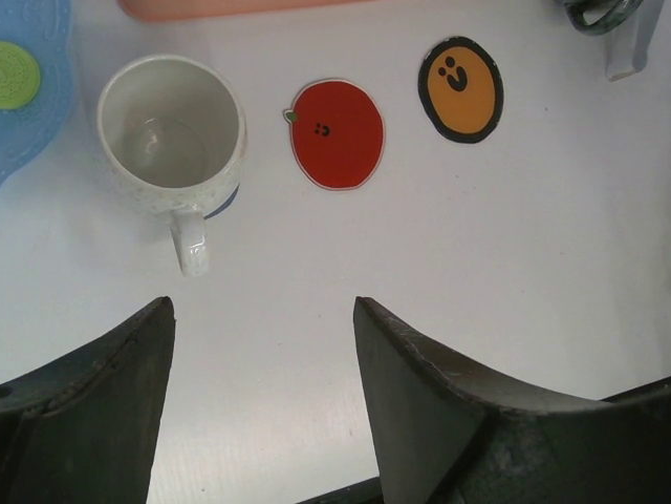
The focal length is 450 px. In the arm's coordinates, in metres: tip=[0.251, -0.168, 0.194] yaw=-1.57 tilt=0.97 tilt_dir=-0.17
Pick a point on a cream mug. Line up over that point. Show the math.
Cream mug: pixel (172, 131)
Going straight down, the gripper lands at: (205, 294)
Offset right in the picture ≈ -0.025 m
Offset up in the picture ≈ 0.116 m
Picture right, in the arm's axes = (cos(yaw), sin(yaw)) = (cos(-1.57), sin(-1.57)) = (0.001, -1.000)
Picture up, in the arm's axes = (-sin(yaw), cos(yaw)) = (1.000, 0.001)
Move = offset right × picture right + offset up × picture up = -0.025 × (0.001, -1.000) + 0.116 × (1.000, 0.001) = (0.116, 0.025) m
Target = tip + move = (0.251, -0.168) + (0.116, 0.025) = (0.367, -0.143) m
Distance to move = √(0.116² + 0.025²) = 0.119 m
Lined up already (within 0.02 m)? 0.119 ≥ 0.02, so no
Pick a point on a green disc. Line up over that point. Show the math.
Green disc: pixel (2, 70)
Going straight down, the gripper lands at: (205, 294)
Offset right in the picture ≈ -0.135 m
Offset up in the picture ≈ 0.147 m
Picture right, in the arm's axes = (cos(yaw), sin(yaw)) = (cos(-1.57), sin(-1.57)) = (0.001, -1.000)
Picture up, in the arm's axes = (-sin(yaw), cos(yaw)) = (1.000, 0.001)
Move = offset right × picture right + offset up × picture up = -0.135 × (0.001, -1.000) + 0.147 × (1.000, 0.001) = (0.147, 0.135) m
Target = tip + move = (0.251, -0.168) + (0.147, 0.135) = (0.398, -0.033) m
Distance to move = √(0.147² + 0.135²) = 0.200 m
Lined up already (within 0.02 m)? 0.200 ≥ 0.02, so no
